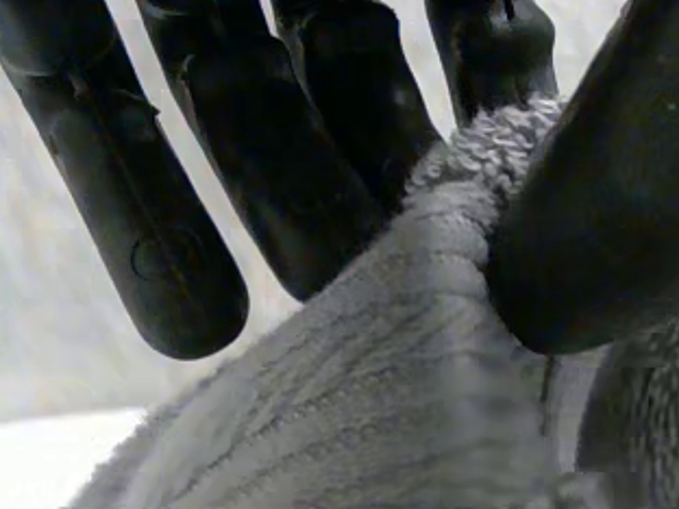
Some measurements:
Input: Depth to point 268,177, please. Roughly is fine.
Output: ~5 in
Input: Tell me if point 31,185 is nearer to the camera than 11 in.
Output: No
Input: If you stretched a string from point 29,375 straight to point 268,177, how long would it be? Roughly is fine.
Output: ~21 in
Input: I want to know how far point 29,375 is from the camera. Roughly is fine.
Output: ~25 in
